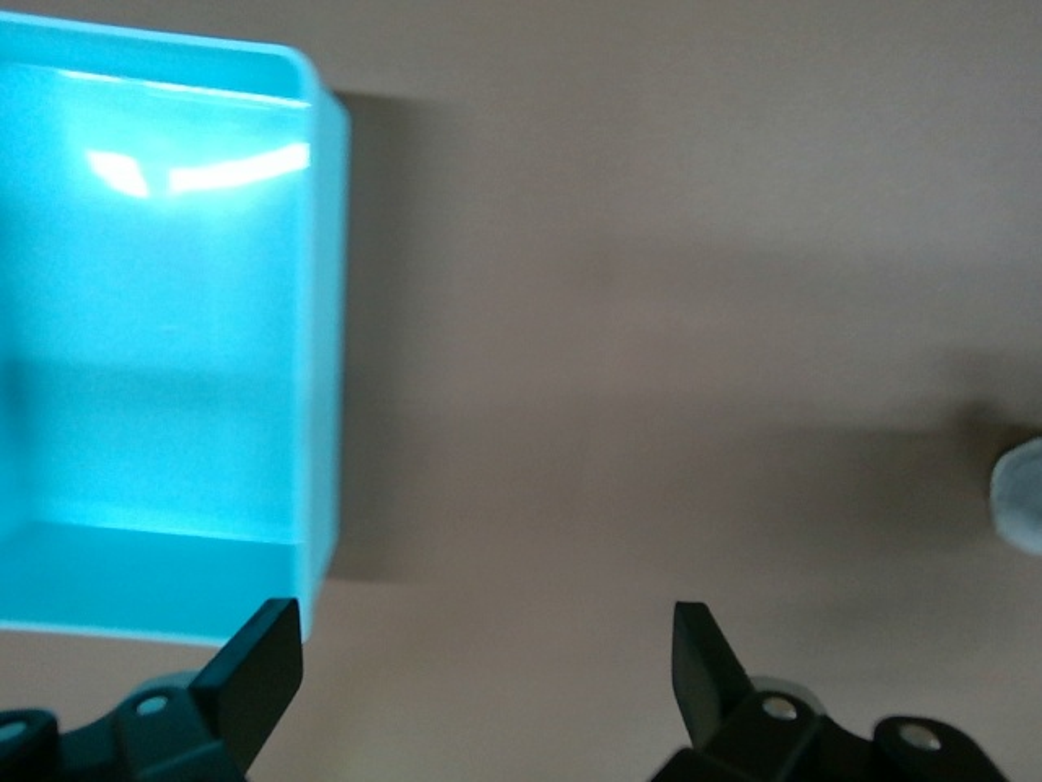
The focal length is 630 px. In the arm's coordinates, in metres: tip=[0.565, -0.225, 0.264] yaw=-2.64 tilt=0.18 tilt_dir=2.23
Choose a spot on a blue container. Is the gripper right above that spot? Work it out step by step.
Blue container: pixel (175, 163)
Going straight down, the gripper lands at: (498, 383)
Error right in the image ≈ -0.191 m
Error up in the image ≈ 0.145 m
Image right, in the arm's axes = (cos(yaw), sin(yaw)) = (cos(-2.64), sin(-2.64)) = (-0.877, -0.481)
Image up, in the arm's axes = (-sin(yaw), cos(yaw)) = (0.481, -0.877)
Move = error right × image right + error up × image up = -0.191 × (-0.877, -0.481) + 0.145 × (0.481, -0.877) = (0.237, -0.035) m
Goal = tip + move = (0.565, -0.225) + (0.237, -0.035) = (0.802, -0.260) m
Distance to move = √(0.237² + (-0.035)²) = 0.240 m
Lined up (within 0.02 m)? 0.240 ≥ 0.02, so no
